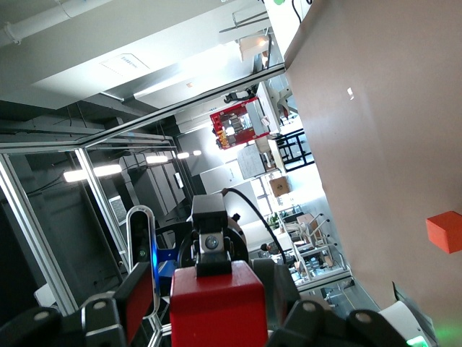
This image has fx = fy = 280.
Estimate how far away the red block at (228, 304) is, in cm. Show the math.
Real size ≈ 4.6 cm
Opposite edges: (169, 309), (264, 302)
Size in pixels = √((264 - 169)² + (309 - 302)²) = 95 px
Depth = focal length × real size / size in pixels = 280 × 4.6 / 95 = 13.6 cm
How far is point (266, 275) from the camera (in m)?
0.265
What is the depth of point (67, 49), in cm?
260.7
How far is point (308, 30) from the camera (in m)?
0.947
